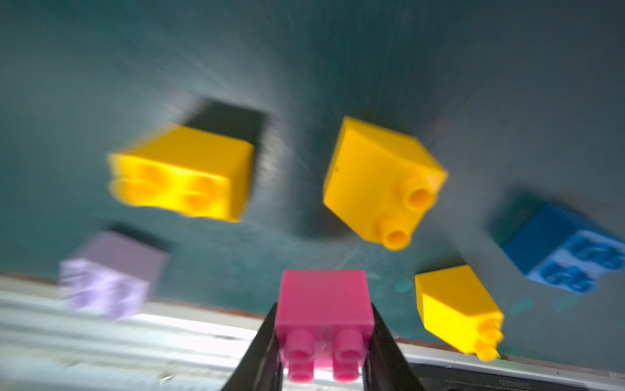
Using depth, how far is the surface at (312,171) from the surface at (179,110)? Answer: About 58 millimetres
Using depth, how far is the surface at (505,263) from the surface at (80,332)? Answer: About 296 millimetres
Using depth, how far is the surface at (250,304) from the surface at (209,287)? Answer: About 29 millimetres
Out of the surface at (80,332) and the surface at (312,171), which is closer in? Answer: The surface at (312,171)
does the surface at (442,125) exceed 200 millimetres in distance from the camera
Write 1 for yes and 0 for no. Answer: 0
Looking at this photo, what's the depth of the surface at (505,263)? Answer: About 129 millimetres
What's the range from the camera to the surface at (179,110)? Answer: About 87 millimetres
How far away from the viewer does the surface at (209,287) sit? Answer: About 140 millimetres
